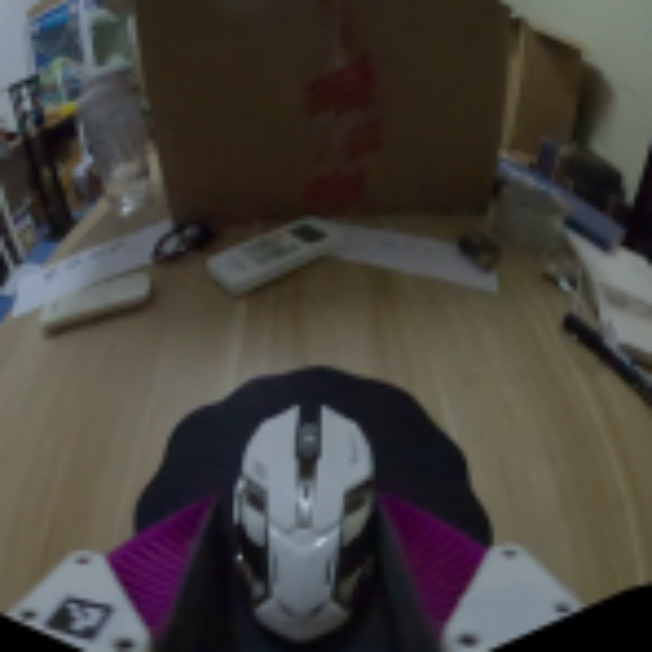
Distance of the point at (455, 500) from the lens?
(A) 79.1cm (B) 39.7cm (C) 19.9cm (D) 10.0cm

C

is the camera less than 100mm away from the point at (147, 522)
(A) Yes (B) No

B

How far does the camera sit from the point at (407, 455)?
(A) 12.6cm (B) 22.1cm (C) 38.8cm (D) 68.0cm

B

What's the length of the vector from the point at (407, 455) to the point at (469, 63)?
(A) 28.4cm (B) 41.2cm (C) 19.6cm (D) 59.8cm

B

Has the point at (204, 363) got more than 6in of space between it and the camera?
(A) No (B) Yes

B

